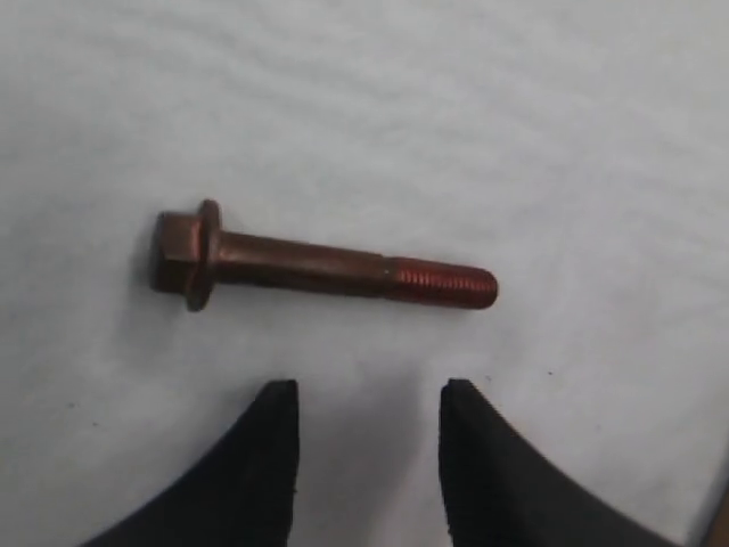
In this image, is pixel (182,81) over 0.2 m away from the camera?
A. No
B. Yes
A.
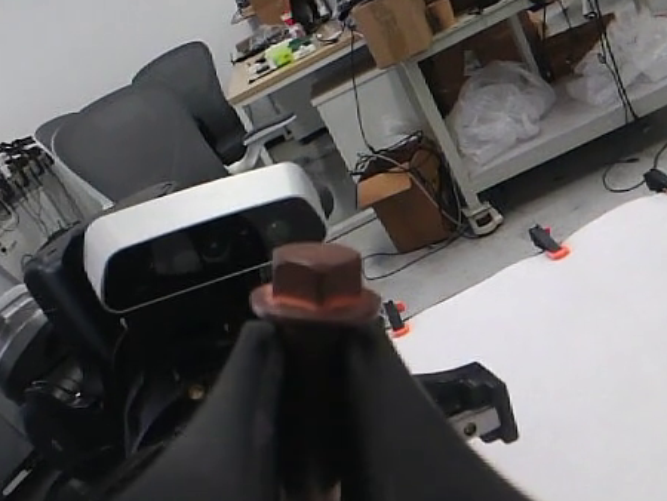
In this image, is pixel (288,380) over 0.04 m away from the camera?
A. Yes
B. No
A.
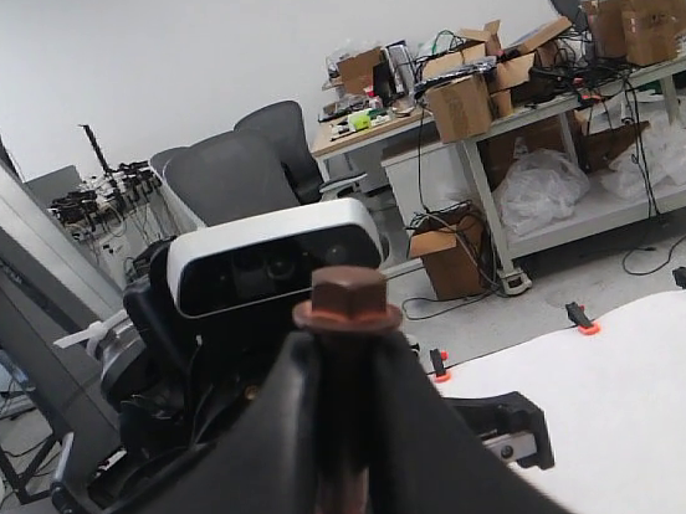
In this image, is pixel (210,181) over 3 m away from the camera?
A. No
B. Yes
A.
